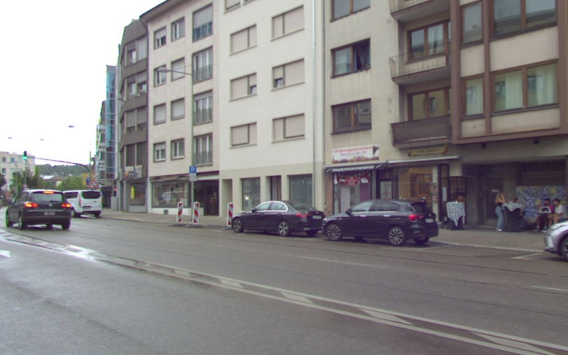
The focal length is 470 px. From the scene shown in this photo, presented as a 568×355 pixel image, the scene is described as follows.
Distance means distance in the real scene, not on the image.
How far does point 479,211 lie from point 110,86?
4703 centimetres

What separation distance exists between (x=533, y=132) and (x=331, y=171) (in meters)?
10.1

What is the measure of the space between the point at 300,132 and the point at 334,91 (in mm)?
3111

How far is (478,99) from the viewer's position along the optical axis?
18265 millimetres

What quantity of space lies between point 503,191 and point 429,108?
7.77 meters

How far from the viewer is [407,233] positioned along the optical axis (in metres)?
14.4

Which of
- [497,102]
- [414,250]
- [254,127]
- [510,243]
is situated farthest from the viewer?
[254,127]

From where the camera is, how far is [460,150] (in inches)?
736

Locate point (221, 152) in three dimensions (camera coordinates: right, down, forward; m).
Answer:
(-4.00, -1.56, 30.85)

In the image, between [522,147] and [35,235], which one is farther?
[35,235]

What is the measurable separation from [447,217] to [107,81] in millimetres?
46650

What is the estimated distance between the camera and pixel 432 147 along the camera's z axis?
19686 millimetres

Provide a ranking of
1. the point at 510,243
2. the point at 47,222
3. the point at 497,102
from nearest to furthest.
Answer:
the point at 510,243, the point at 497,102, the point at 47,222

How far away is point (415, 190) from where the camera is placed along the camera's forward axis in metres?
22.5

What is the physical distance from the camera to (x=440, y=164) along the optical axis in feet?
63.4

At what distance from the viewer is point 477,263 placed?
10.7 m

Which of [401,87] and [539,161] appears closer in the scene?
[539,161]

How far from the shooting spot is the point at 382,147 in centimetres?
2162

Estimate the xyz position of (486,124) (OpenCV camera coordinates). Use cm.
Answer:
(785, -201, 1740)

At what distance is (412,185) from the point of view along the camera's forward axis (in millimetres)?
22393

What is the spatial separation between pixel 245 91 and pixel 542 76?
57.7ft

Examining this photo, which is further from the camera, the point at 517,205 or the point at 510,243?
the point at 517,205

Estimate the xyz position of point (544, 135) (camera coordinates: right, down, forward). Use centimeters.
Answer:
(922, -146, 1570)
